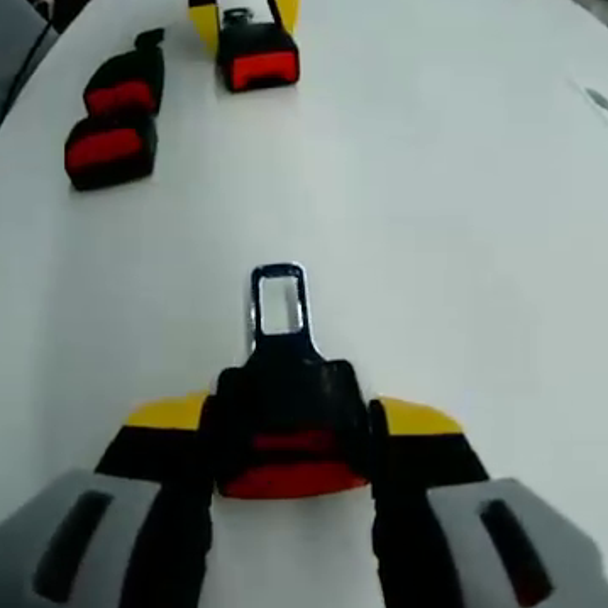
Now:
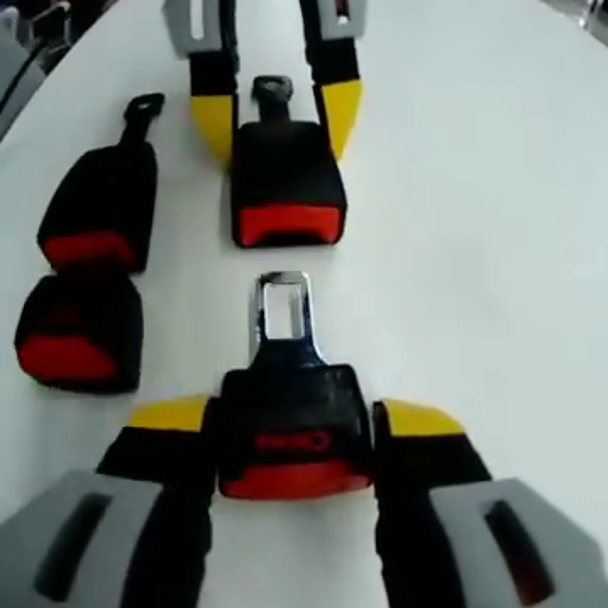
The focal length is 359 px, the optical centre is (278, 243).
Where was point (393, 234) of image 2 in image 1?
[339, 84]
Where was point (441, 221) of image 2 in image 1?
[376, 78]
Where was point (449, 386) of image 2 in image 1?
[389, 163]
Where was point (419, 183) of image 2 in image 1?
[359, 59]
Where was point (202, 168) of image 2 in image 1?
[198, 61]
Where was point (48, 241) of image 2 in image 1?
[92, 91]
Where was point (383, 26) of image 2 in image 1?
out of view
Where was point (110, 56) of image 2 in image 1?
[115, 12]
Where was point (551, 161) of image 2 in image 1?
[480, 54]
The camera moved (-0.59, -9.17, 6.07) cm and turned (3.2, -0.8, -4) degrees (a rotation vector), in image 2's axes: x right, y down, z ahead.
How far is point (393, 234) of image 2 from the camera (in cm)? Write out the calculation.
In image 1: (339, 84)
Lens distortion: too large to triangulate
Estimated depth ≈ 17.8 cm
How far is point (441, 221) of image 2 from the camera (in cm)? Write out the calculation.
In image 1: (376, 78)
Lens distortion: too large to triangulate
Estimated depth ≈ 18.4 cm
